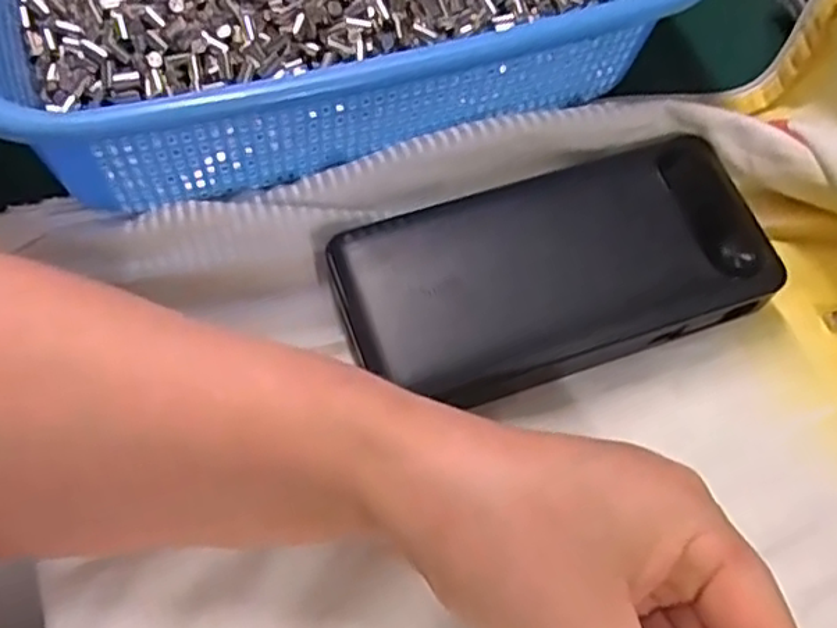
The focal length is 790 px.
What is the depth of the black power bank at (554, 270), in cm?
29.3
